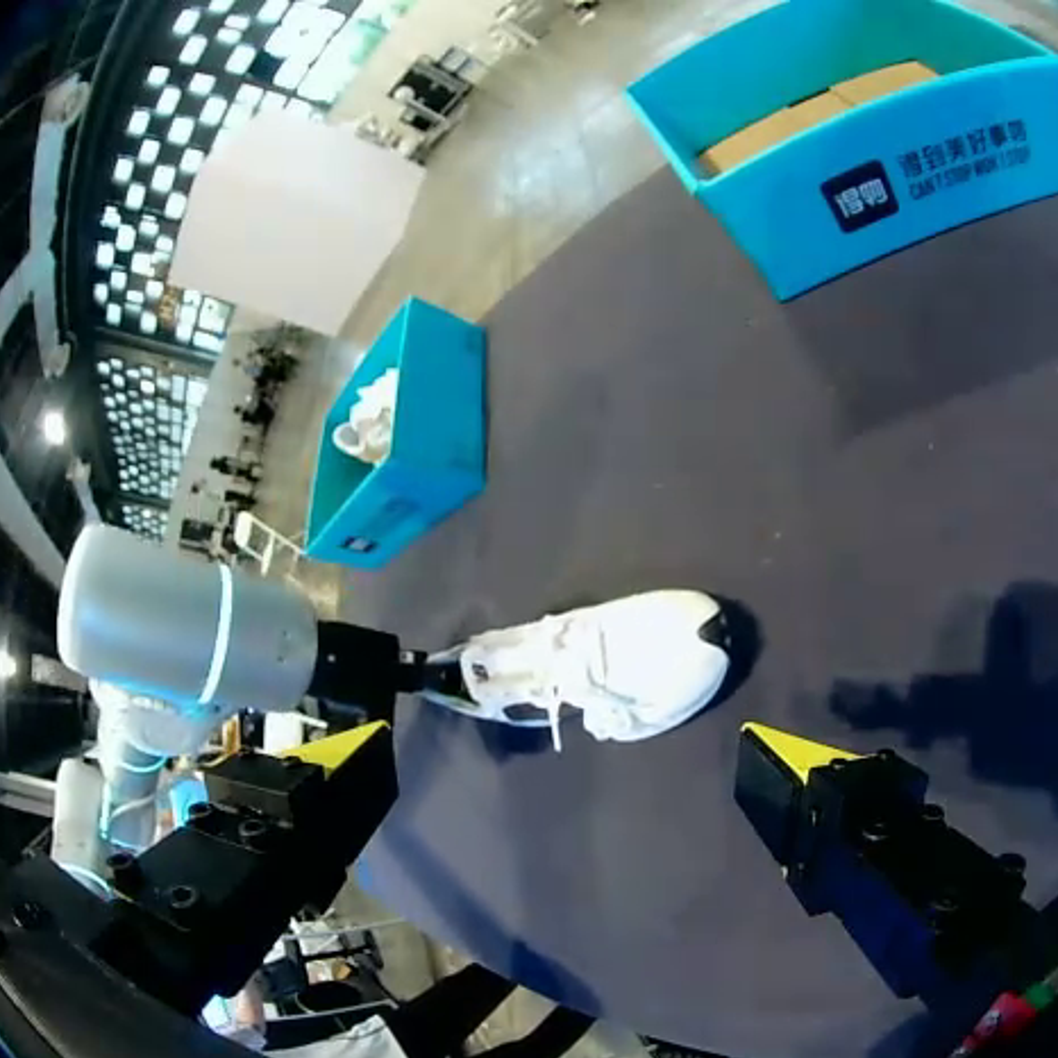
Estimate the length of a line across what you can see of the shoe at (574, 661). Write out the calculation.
Actual size ~ 9.3 cm
Opposite edges: (563, 613), (592, 734)
Apparent size = sqrt((592 - 563)**2 + (734 - 613)**2) = 124 px
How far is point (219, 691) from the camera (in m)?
0.239
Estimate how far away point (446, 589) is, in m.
0.637
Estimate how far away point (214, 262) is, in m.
3.772
